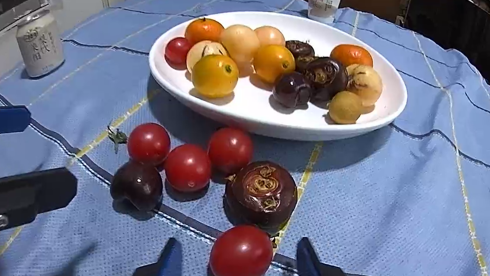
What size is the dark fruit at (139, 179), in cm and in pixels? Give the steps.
Physical size ≈ 2.5 cm
Opposite edges: (130, 203), (146, 164)
Apparent size = √((146 − 130)² + (203 − 164)²) = 42 px
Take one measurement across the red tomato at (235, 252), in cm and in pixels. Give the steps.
Physical size ≈ 2.9 cm
Opposite edges: (216, 240), (266, 271)
Apparent size = √((266 − 216)² + (271 − 240)²) = 59 px
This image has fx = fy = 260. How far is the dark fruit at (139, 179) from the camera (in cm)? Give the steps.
Distance = focal length × physical size / apparent size = 260 × 2.5 / 42 = 15.5 cm
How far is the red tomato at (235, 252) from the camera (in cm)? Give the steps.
Distance = focal length × physical size / apparent size = 260 × 2.9 / 59 = 12.8 cm
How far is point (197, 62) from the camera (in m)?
0.198
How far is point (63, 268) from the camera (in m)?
0.124
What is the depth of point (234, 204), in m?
0.146
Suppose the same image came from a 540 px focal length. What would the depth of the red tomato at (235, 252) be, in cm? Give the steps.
Distance = focal length × physical size / apparent size = 540 × 2.9 / 59 = 26.5 cm
